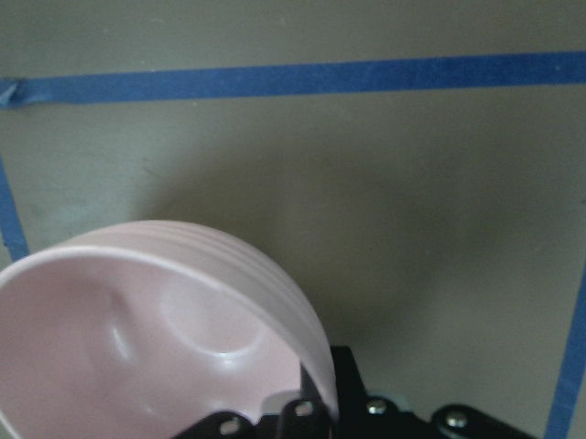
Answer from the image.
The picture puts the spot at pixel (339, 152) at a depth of 152 mm.
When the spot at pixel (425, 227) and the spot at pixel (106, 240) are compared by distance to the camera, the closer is the spot at pixel (106, 240).
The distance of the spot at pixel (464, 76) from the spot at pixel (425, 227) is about 54 mm.
